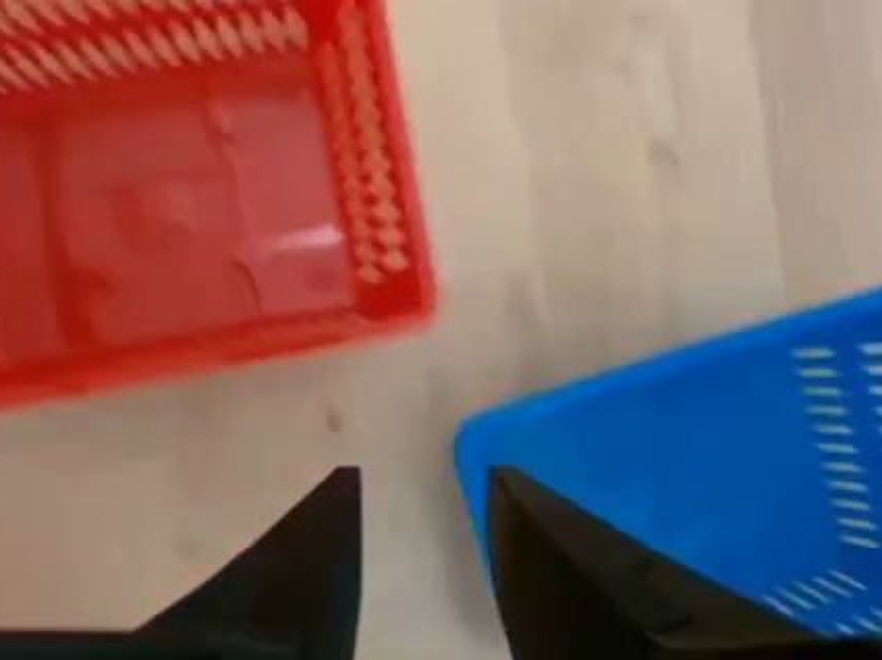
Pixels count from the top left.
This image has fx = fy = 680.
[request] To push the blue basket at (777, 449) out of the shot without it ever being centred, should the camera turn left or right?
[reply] left
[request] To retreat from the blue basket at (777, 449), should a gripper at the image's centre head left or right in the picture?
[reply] left
